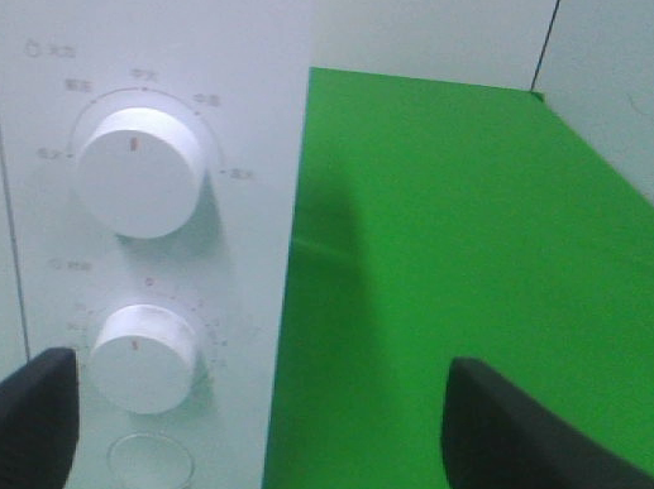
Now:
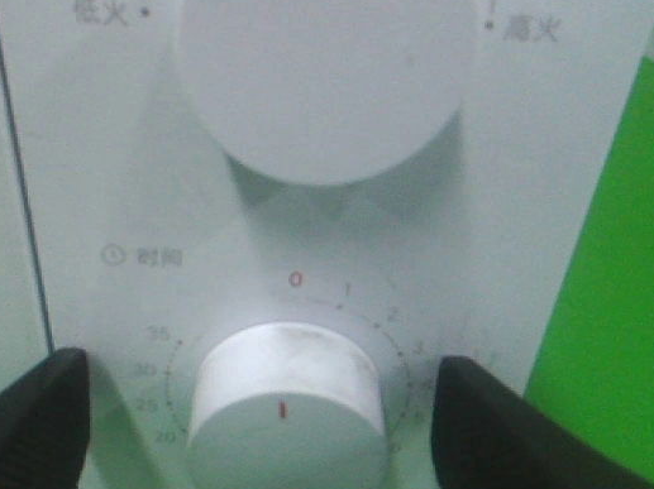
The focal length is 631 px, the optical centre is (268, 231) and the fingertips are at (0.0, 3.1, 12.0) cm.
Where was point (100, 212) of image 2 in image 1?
[49, 243]
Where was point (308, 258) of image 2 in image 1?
[154, 271]
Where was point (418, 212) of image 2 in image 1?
[205, 252]
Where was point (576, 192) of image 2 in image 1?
[279, 247]
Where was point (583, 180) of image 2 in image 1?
[281, 242]
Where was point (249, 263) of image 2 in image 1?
[125, 272]
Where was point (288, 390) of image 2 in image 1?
[137, 335]
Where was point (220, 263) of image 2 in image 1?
[110, 271]
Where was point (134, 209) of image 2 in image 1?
[66, 242]
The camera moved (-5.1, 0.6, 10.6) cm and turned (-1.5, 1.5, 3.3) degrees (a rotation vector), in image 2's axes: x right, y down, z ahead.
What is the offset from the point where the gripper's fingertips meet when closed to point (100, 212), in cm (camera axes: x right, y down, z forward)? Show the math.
Same point in image 1: (49, 243)
Lens distortion: small
With the camera's turn undone = (49, 243) rotated by (1.5, -1.5, -3.3) degrees = (31, 240)
Disparity in x = 31 - 100 = -69 px
Pixels from centre = 31 - 268 = -237 px
Depth = (focal length * move right - pixels from centre * move ahead) / disparity = (631 * (-5.1) - (-237) * 10.6) / (-69) = (-3218.1 - (-2512.2)) / (-69) = -705.9 / (-69) = 10.2 cm
Right of the camera = (x - centre x) * depth / focal length = (100 - 268) * 10.2 / 631 = -2.7 cm
Down from the camera = (y - centre y) * depth / focal length = (212 - 231) * 10.2 / 631 = -0.3 cm
Offset = (right, down, depth) - fingertips = (-2.7, -0.3, 10.2) - (0.0, 3.1, 12.0) = (-2.7, -3.4, -1.8) cm
Between the fingers? no
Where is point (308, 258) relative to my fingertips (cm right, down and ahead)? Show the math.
Same point in image 1: (154, 271)
Lens distortion: small
With the camera's turn undone = (154, 271) rotated by (1.5, -1.5, -3.3) degrees = (139, 262)
Disparity in x = 139 - 308 = -169 px
Pixels from centre = 139 - 268 = -129 px
Depth = (focal length * move right - pixels from centre * move ahead) / disparity = (631 * (-5.1) - (-129) * 10.6) / (-169) = (-3218.1 - (-1367.4)) / (-169) = -1850.7 / (-169) = 11.0 cm
Right of the camera = (x - centre x) * depth / focal length = (308 - 268) * 11.0 / 631 = 0.7 cm
Down from the camera = (y - centre y) * depth / focal length = (258 - 231) * 11.0 / 631 = 0.5 cm
Offset = (right, down, depth) - fingertips = (0.7, 0.5, 11.0) - (0.0, 3.1, 12.0) = (0.7, -2.6, -1.0) cm
Between the fingers? no
